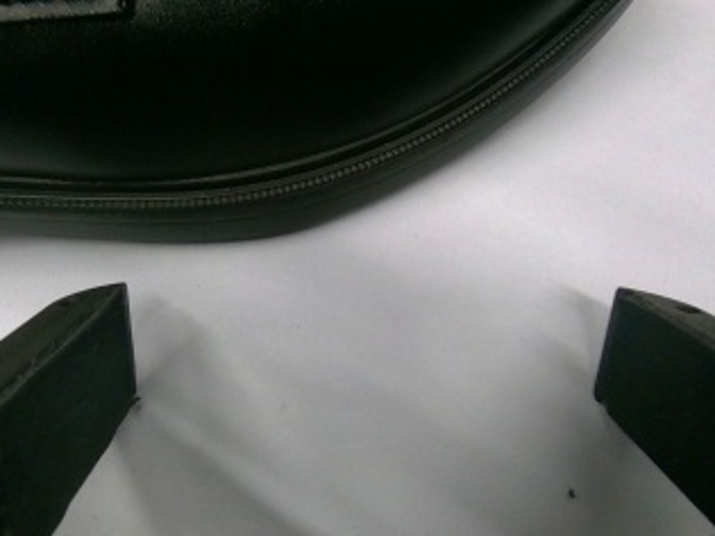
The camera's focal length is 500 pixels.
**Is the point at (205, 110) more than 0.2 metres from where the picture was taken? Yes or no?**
No.

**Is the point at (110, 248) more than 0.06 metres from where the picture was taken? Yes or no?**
Yes.

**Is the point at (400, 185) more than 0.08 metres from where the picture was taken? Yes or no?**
Yes.

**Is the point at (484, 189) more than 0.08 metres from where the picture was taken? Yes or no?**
Yes.

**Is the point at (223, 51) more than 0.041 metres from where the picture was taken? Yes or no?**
Yes.

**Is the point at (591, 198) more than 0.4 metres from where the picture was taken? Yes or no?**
No.

